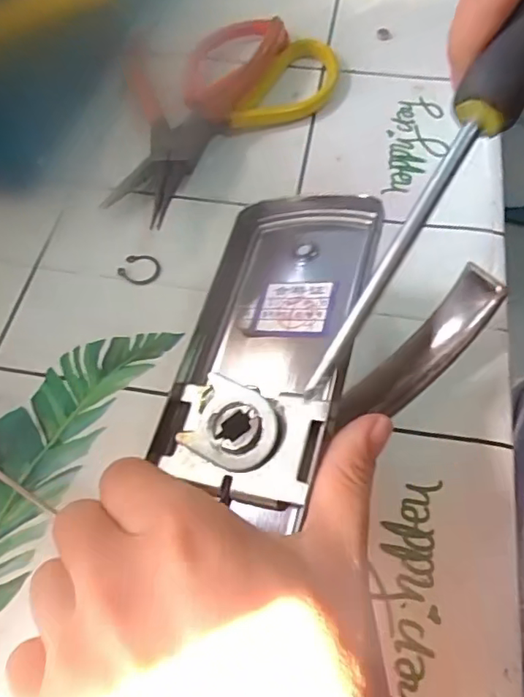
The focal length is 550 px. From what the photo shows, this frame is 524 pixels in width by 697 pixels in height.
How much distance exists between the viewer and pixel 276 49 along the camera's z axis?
0.344 metres

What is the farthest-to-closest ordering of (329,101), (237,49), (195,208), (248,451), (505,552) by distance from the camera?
(237,49) → (329,101) → (195,208) → (505,552) → (248,451)

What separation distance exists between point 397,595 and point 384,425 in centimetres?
6.9

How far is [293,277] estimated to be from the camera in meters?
0.211

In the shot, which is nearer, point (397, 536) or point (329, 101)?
point (397, 536)

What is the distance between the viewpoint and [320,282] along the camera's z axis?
0.206 meters

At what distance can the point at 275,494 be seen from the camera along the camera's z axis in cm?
16.7

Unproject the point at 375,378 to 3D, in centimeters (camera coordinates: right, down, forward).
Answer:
(4.3, 1.1, 21.2)

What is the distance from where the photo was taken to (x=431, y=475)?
214mm

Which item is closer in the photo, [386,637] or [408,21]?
[386,637]

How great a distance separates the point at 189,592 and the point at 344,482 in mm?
55

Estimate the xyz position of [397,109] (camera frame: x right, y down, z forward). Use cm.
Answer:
(7.9, -13.8, 32.4)

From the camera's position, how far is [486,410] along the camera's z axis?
0.745ft

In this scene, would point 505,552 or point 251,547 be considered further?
point 505,552

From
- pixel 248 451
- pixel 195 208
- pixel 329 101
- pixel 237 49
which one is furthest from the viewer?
pixel 237 49

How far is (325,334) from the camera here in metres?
0.193

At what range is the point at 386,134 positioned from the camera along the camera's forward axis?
0.314m

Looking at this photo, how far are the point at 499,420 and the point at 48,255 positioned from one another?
21.9cm

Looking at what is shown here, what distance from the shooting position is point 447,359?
0.667 feet

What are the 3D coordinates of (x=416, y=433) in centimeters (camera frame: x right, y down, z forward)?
(6.2, 3.4, 22.3)

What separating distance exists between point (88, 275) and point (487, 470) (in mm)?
197

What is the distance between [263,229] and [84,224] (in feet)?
0.335

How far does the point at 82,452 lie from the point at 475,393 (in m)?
0.163
